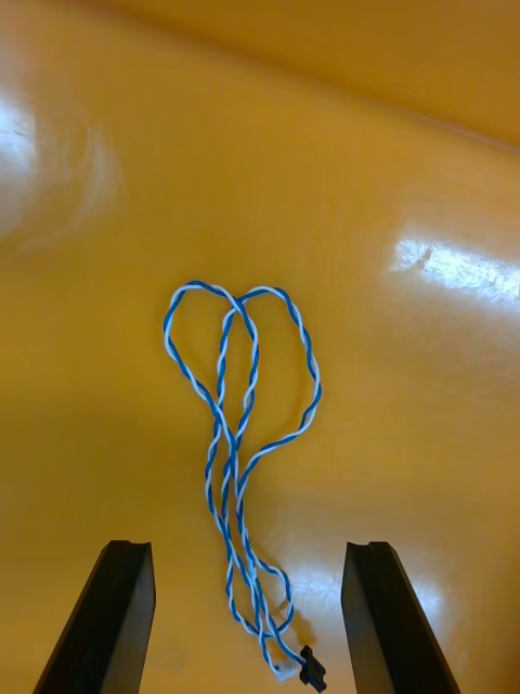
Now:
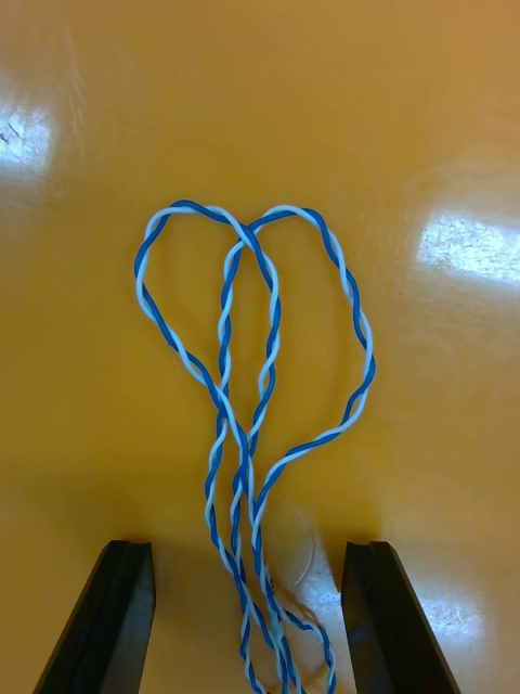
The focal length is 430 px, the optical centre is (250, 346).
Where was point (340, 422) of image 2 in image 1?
[298, 428]
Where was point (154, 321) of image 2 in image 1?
[175, 360]
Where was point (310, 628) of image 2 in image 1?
[276, 572]
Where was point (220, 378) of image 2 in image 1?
[217, 398]
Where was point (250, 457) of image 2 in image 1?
[236, 451]
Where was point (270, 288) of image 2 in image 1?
[252, 339]
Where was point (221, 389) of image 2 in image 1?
[218, 405]
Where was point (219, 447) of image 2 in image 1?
[215, 444]
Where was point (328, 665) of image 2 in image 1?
[288, 600]
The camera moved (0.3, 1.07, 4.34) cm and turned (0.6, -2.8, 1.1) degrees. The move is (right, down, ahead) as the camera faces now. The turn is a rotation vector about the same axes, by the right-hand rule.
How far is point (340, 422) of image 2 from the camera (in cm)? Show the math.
In image 1: (298, 428)
Lens distortion: small
Without the rotation = (298, 428) rotated by (-0.6, 2.8, -1.1) degrees = (321, 432)
Disparity in x = 321 - 340 = -19 px
Pixels from centre = 321 - 250 = 71 px
Depth = (focal length · move right - pixels from centre · move ahead) / disparity = (430 · 0.3 - 71 · 4.34) / (-19) = (129 - 308.14) / (-19) = -179.14 / (-19) = 9.4 cm
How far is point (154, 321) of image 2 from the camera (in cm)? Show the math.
In image 1: (175, 360)
Lens distortion: small
Without the rotation = (175, 360) rotated by (-0.6, 2.8, -1.1) degrees = (197, 366)
Disparity in y = 366 - 321 = 45 px
Pixels from centre = 366 - 346 = 20 px
Depth = (focal length · move down - pixels from centre · move ahead) / disparity = (430 · 1.07 - 20 · 4.34) / 45 = (460.1 - 86.8) / 45 = 373.3 / 45 = 8.3 cm
